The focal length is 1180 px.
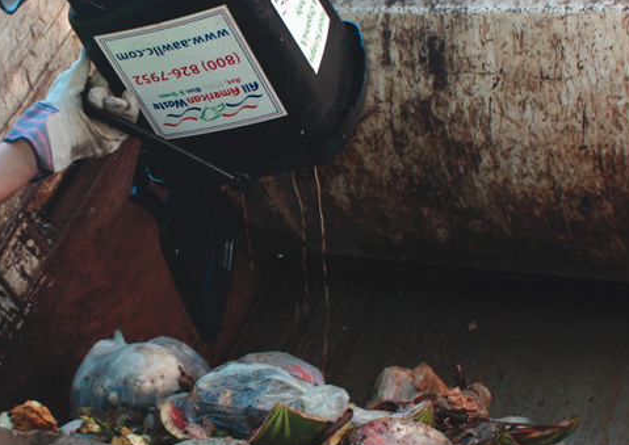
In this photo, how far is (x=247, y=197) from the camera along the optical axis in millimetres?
2470

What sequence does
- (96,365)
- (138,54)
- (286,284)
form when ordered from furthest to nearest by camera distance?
(286,284), (96,365), (138,54)

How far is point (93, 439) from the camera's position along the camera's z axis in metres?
1.71

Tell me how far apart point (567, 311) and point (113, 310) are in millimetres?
892

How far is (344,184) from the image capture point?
2.33 metres

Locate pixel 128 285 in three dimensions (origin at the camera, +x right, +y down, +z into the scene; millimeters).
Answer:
(-369, 125, 2330)

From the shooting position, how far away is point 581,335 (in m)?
2.35

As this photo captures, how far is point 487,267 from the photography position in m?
2.40

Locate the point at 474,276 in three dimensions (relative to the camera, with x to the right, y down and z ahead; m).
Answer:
(0.33, 0.11, 2.48)

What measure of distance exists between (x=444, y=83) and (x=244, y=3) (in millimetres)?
598

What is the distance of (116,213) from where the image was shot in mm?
2278

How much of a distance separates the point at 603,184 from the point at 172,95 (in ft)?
2.64

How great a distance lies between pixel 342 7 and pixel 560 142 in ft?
1.50

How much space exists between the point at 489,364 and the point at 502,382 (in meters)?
0.05

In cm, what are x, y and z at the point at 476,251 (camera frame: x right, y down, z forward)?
(31, 5, 234)

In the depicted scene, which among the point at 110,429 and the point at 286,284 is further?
the point at 286,284

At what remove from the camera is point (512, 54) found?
6.70 ft

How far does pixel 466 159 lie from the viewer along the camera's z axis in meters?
2.18

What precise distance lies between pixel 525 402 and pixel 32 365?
3.05ft

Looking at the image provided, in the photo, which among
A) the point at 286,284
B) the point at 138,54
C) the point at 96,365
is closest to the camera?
the point at 138,54

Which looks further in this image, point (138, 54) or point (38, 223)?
point (38, 223)

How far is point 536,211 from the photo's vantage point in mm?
2200
